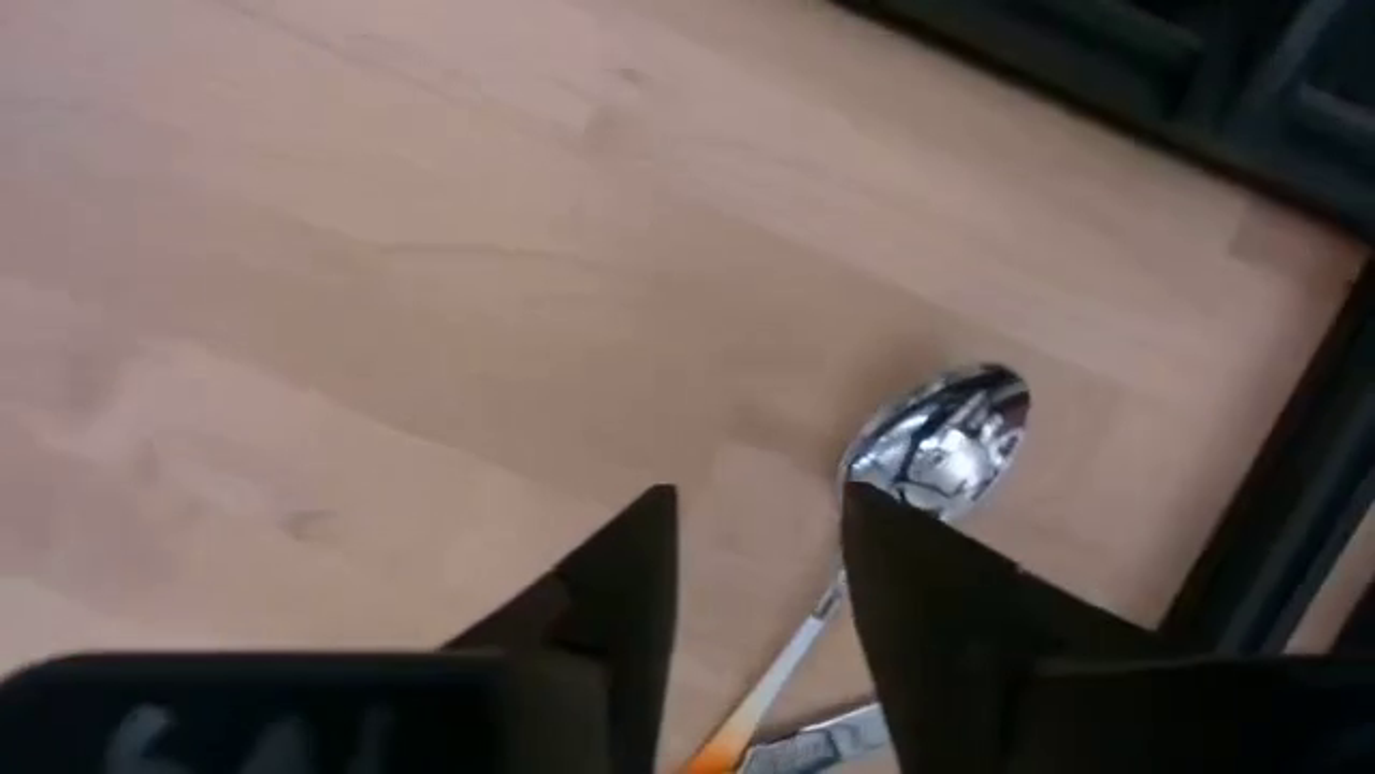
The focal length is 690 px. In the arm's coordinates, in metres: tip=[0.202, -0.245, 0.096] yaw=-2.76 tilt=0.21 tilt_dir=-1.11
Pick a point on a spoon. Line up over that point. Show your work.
Spoon: pixel (942, 439)
Spot straight below the gripper: (732, 401)
Gap right in the picture ~ 0.058 m
Gap up in the picture ~ -0.007 m
Picture right, in the arm's axes = (cos(yaw), sin(yaw)) = (cos(-2.76), sin(-2.76)) = (-0.928, -0.372)
Picture up, in the arm's axes = (-sin(yaw), cos(yaw)) = (0.372, -0.928)
Move = gap right * picture right + gap up * picture up = 0.058 * (-0.928, -0.372) + (-0.007) * (0.372, -0.928) = (-0.056, -0.015) m
Goal = tip + move = (0.202, -0.245) + (-0.056, -0.015) = (0.146, -0.260) m
Distance to move = sqrt((-0.056)**2 + (-0.015)**2) = 0.058 m
Lined up before the move (within 0.02 m)? 0.058 >= 0.02, so no
